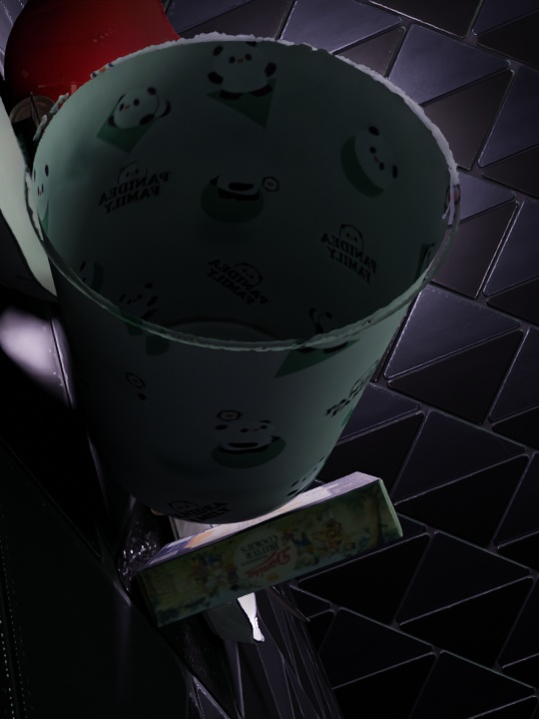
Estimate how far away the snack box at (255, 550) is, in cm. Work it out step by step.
Opposite edges: (146, 594), (391, 501)
Real size ≈ 20.1 cm
Apparent size = √((391 − 146)² + (594 − 501)²) = 262 px
Focal length ≈ 920 px
Distance = focal length × real size / apparent size = 920 × 20.1 / 262 = 70.6 cm
